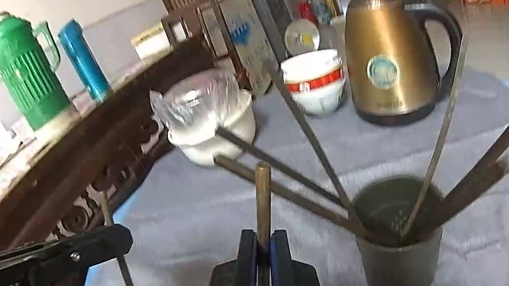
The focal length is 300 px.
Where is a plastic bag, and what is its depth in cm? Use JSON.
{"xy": [207, 98], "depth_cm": 50.5}
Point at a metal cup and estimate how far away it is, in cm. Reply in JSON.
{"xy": [399, 272], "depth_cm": 20.9}
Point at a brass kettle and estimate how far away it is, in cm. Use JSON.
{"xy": [396, 85], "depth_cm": 41.6}
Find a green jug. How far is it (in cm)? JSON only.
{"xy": [26, 70], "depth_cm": 49.2}
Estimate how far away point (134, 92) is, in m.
0.672
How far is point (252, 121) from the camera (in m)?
0.580
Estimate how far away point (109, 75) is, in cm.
172.0
